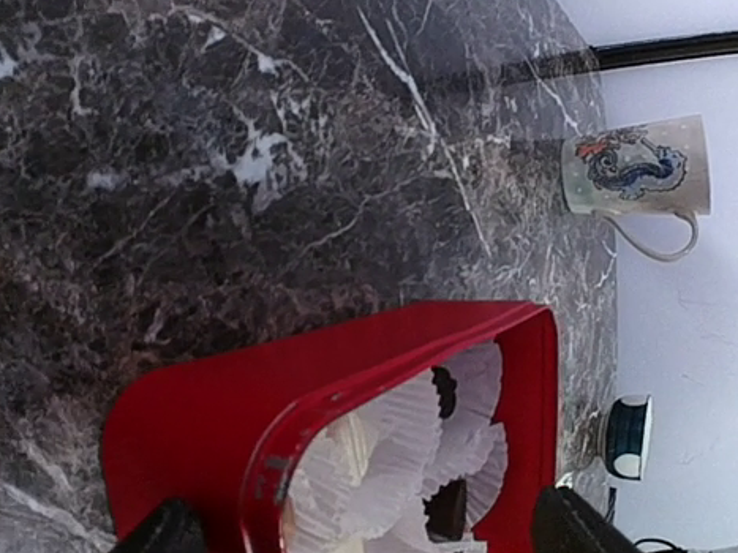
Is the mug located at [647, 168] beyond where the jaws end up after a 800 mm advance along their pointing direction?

nope

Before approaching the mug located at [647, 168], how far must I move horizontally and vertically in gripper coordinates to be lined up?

Go 9.8 in to the right and 1.3 in down.

